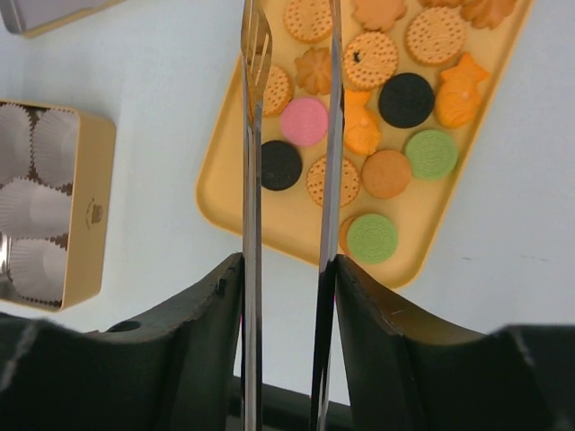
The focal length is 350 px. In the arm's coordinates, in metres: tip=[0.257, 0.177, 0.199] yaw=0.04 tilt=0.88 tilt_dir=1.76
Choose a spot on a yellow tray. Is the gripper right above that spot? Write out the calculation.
Yellow tray: pixel (230, 196)
Where the gripper would land: (325, 230)
Offset right in the image ≈ -0.090 m
Offset up in the image ≈ 0.033 m
Image right, in the arm's axes = (cos(yaw), sin(yaw)) = (cos(0.04), sin(0.04)) = (0.999, 0.040)
Image up, in the arm's axes = (-sin(yaw), cos(yaw)) = (-0.040, 0.999)
Move = offset right · image right + offset up · image up = -0.090 · (0.999, 0.040) + 0.033 · (-0.040, 0.999) = (-0.091, 0.029) m
New position = tip + move = (0.257, 0.177) + (-0.091, 0.029) = (0.166, 0.206) m
Length of the move = √((-0.091)² + 0.029²) = 0.096 m
Lined up (within 0.02 m)? 0.096 ≥ 0.02, so no
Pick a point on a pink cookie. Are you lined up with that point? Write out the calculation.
Pink cookie: pixel (304, 121)
Where the gripper would land: (325, 230)
Offset right in the image ≈ -0.017 m
Offset up in the image ≈ 0.099 m
Image right, in the arm's axes = (cos(yaw), sin(yaw)) = (cos(0.04), sin(0.04)) = (0.999, 0.040)
Image up, in the arm's axes = (-sin(yaw), cos(yaw)) = (-0.040, 0.999)
Move = offset right · image right + offset up · image up = -0.017 · (0.999, 0.040) + 0.099 · (-0.040, 0.999) = (-0.021, 0.098) m
New position = tip + move = (0.257, 0.177) + (-0.021, 0.098) = (0.236, 0.275) m
Length of the move = √((-0.021)² + 0.098²) = 0.100 m
Lined up (within 0.02 m)? 0.100 ≥ 0.02, so no
